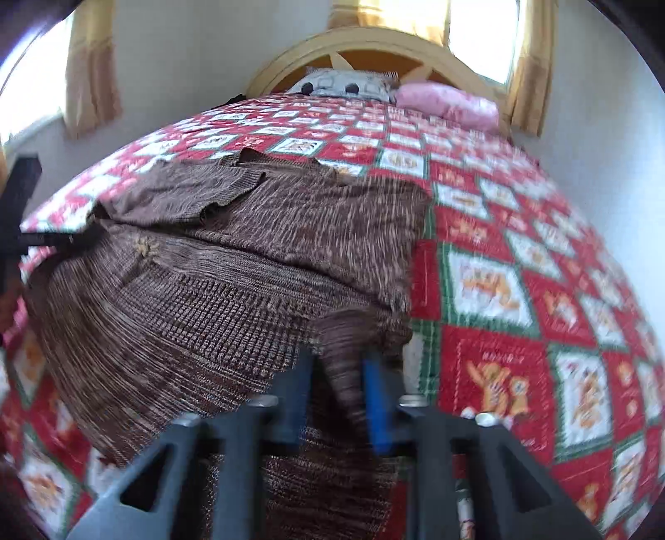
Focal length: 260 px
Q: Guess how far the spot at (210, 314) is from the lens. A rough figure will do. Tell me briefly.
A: 0.14 m from the camera.
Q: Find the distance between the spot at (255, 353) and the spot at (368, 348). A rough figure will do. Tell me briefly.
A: About 0.06 m, straight-line.
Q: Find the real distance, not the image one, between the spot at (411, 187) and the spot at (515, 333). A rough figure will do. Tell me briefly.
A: Roughly 0.18 m in a straight line.
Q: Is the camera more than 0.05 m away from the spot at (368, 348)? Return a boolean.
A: true
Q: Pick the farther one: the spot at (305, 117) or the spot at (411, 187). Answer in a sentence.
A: That's the spot at (305, 117).
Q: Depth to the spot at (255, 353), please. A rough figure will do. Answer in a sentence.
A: The camera is 0.12 m from the spot at (255, 353).
